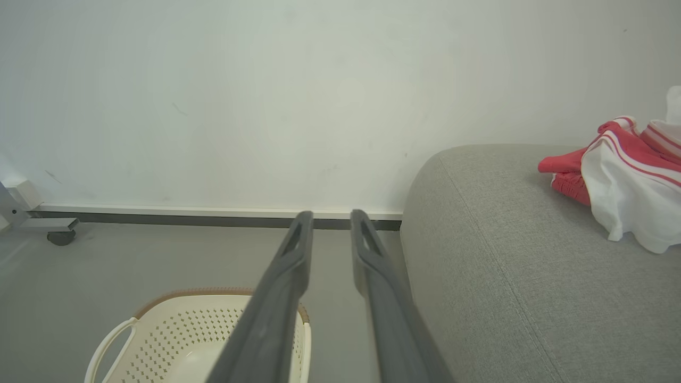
point (231, 30) depth (centimeters): 49.7
point (367, 18) depth (centimeters): 48.3
distance between point (126, 291) and point (179, 18) (centimeters): 60.8
camera-to-point (619, 272) distance (centimeters): 22.6
point (168, 124) observed depth (centimeters): 60.4
